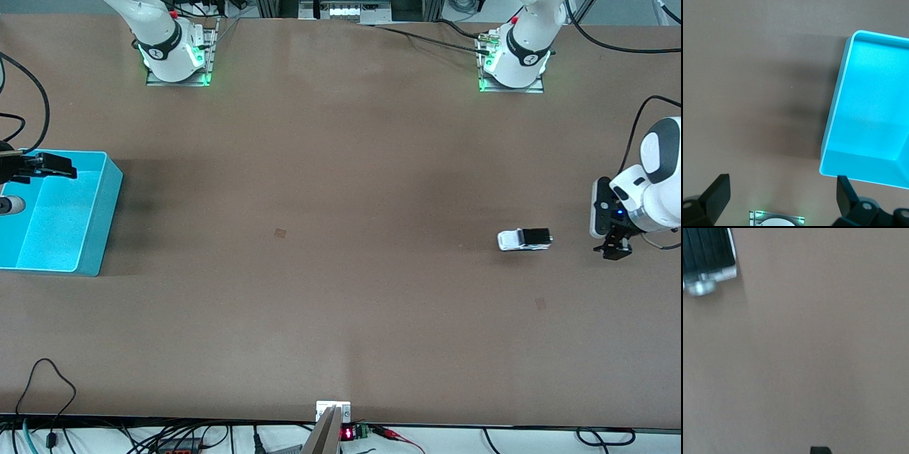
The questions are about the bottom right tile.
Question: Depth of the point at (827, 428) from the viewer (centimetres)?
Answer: approximately 32.8 centimetres

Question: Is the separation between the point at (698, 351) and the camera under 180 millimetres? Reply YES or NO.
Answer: NO

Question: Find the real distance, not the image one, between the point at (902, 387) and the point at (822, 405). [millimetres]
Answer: approximately 70 millimetres

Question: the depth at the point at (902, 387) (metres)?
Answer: approximately 0.340 metres

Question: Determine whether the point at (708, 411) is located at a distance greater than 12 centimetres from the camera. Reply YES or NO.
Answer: YES

